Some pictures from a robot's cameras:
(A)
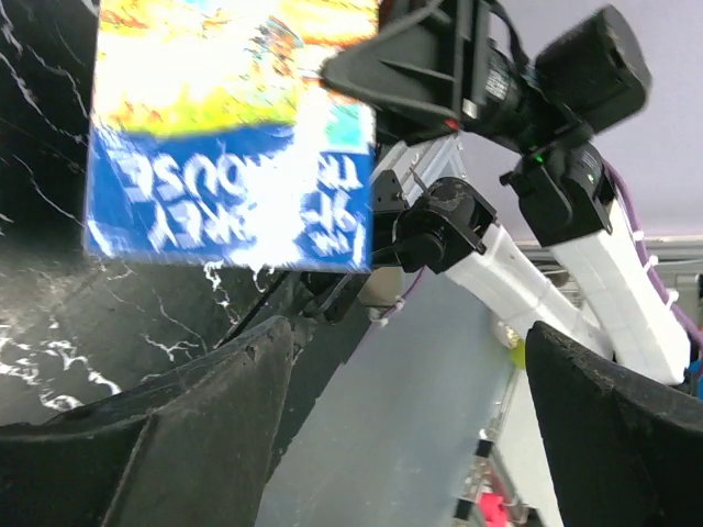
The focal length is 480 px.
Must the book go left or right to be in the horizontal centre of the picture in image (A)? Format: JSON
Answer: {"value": "right"}
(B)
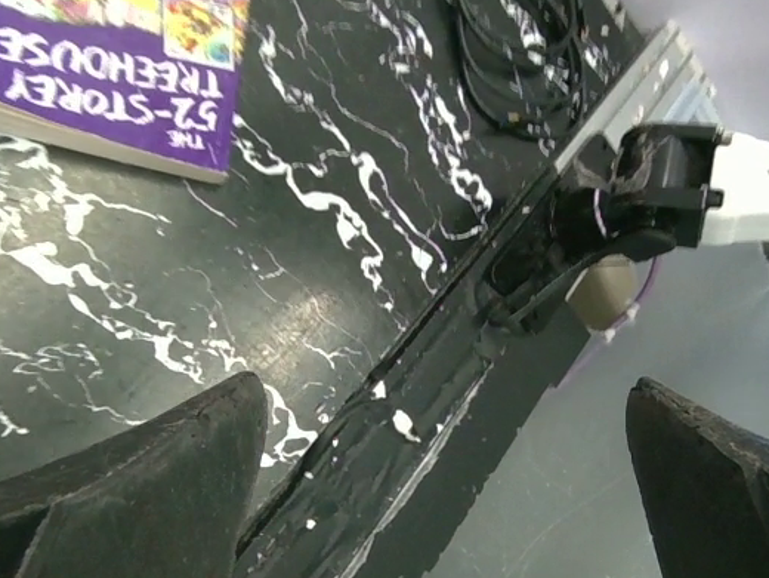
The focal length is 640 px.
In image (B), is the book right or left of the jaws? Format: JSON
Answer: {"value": "left"}
